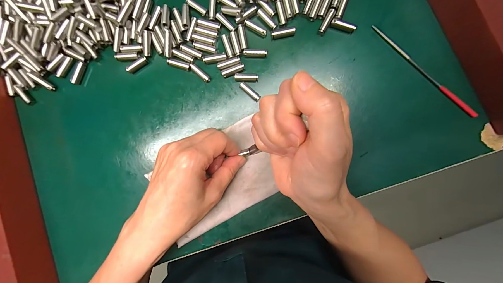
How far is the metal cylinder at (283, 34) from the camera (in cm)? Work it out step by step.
Edge pixels: (271, 35), (295, 31)
Physical size ≈ 2.6 cm
Size in the image = √((295 - 271)² + (35 - 31)²) = 24 px
Focal length ≈ 210 px
Depth = focal length × physical size / size in the image = 210 × 2.6 / 24 = 22.8 cm
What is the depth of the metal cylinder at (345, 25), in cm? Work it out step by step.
Edge pixels: (331, 21), (355, 30)
Physical size ≈ 2.6 cm
Size in the image = √((355 - 331)² + (30 - 21)²) = 26 px
Depth = focal length × physical size / size in the image = 210 × 2.6 / 26 = 21.0 cm
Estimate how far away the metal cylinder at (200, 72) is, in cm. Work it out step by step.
Edge pixels: (190, 64), (209, 81)
Physical size ≈ 2.8 cm
Size in the image = √((209 - 190)² + (81 - 64)²) = 25 px
Depth = focal length × physical size / size in the image = 210 × 2.8 / 25 = 23.5 cm
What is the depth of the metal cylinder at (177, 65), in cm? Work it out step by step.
Edge pixels: (166, 60), (189, 67)
Physical size ≈ 2.6 cm
Size in the image = √((189 - 166)² + (67 - 60)²) = 24 px
Depth = focal length × physical size / size in the image = 210 × 2.6 / 24 = 22.8 cm
